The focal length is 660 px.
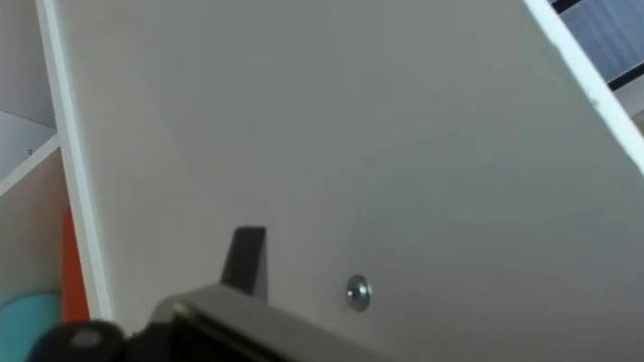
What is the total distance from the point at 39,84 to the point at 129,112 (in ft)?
1.363

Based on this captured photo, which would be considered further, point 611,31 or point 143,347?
point 611,31

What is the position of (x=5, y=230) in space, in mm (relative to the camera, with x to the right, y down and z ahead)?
(-205, 32, 429)

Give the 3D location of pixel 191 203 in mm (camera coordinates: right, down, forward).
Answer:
(-51, 9, 261)

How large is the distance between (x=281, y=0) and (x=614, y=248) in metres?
0.140

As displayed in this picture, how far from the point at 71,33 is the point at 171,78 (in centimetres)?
13.6

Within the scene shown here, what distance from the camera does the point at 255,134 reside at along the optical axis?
0.231m

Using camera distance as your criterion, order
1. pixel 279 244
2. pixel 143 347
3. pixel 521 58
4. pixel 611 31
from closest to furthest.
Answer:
pixel 143 347 → pixel 521 58 → pixel 279 244 → pixel 611 31

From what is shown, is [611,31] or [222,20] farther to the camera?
[611,31]

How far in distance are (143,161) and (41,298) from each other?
0.888ft

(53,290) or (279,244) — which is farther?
(53,290)

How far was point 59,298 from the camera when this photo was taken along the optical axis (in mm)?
515

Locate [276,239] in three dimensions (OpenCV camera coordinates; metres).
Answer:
(-0.015, 0.019, 0.217)

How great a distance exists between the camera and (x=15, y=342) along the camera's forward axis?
0.501 metres

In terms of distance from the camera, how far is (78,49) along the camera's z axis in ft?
1.220

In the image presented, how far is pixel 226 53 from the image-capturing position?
24.9 centimetres

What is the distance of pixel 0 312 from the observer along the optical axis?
51.6 cm

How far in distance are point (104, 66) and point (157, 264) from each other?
0.120 metres

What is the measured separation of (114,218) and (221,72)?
105 mm

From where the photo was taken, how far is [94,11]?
1.170ft

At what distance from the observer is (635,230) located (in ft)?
0.424

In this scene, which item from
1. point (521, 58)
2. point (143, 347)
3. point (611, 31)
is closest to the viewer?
point (143, 347)

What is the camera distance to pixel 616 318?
0.429 feet
